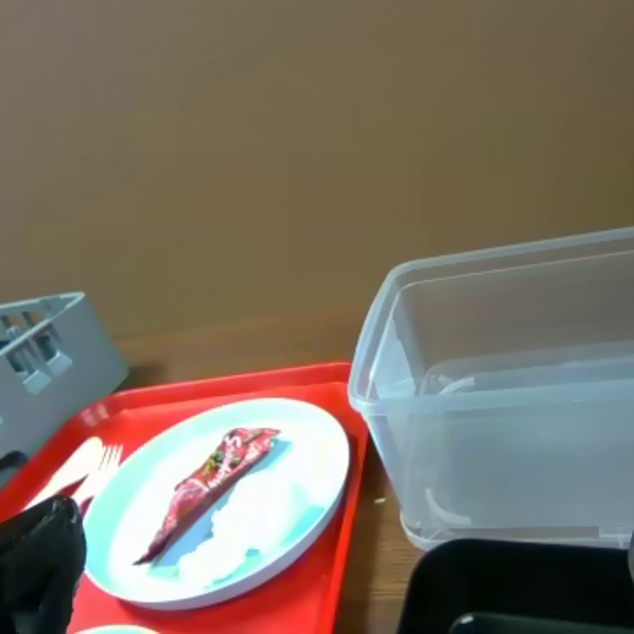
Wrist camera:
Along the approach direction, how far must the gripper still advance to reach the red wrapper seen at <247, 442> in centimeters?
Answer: 27.9 cm.
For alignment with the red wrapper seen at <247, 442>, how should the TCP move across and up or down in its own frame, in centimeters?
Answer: Left: 8.5 cm, then down: 19.4 cm.
